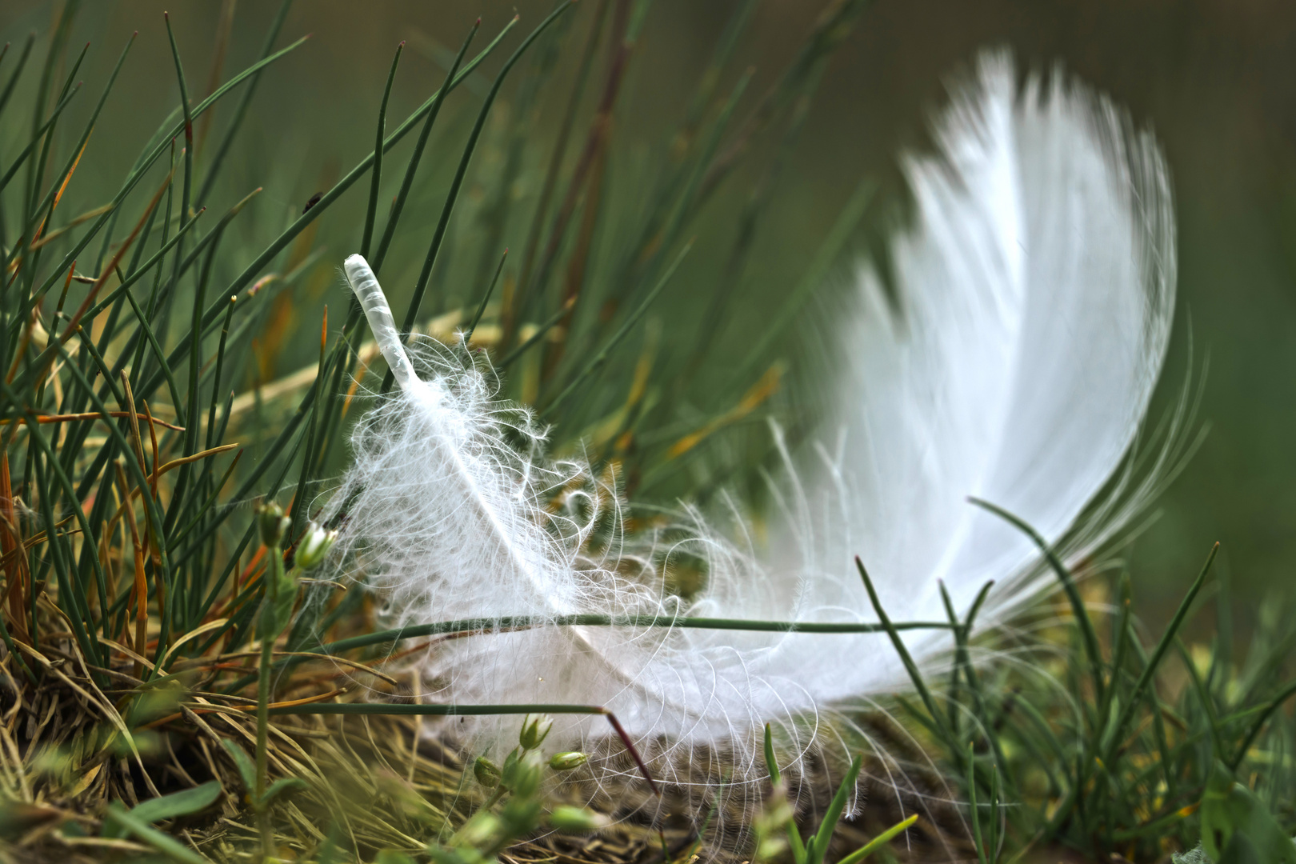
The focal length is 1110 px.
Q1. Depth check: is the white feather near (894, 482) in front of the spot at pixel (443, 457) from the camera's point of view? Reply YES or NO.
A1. NO

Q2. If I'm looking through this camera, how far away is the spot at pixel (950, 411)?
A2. 9.0 cm

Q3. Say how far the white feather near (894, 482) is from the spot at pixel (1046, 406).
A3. 1.3 cm

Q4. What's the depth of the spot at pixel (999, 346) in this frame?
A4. 9.2 cm

